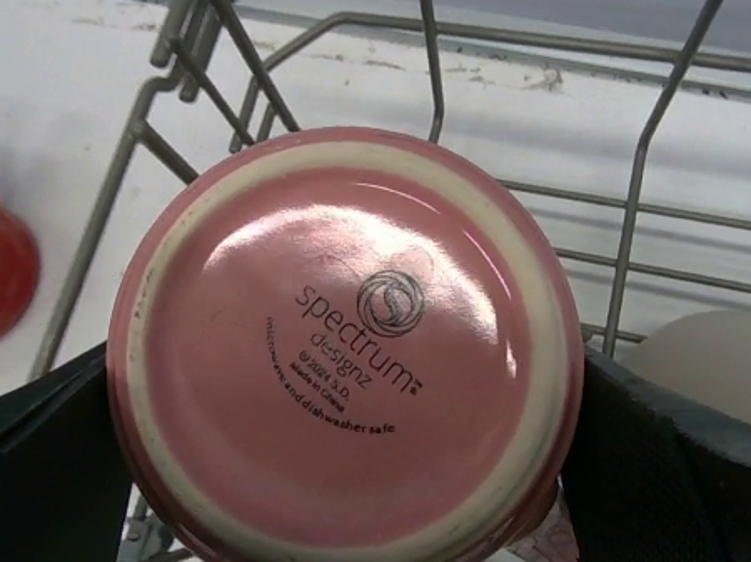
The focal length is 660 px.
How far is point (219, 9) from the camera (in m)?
0.201
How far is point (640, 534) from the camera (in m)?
0.090
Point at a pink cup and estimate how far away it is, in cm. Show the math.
Position in the image: (344, 357)
Edges: (112, 404), (578, 326)
Size in pixels = √((578 - 112)² + (404 - 326)²) = 472 px
Physical size ≈ 8.1 cm
Distance = focal length · physical size / size in pixels = 660 · 8.1 / 472 = 11.3 cm
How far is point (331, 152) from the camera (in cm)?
11.6
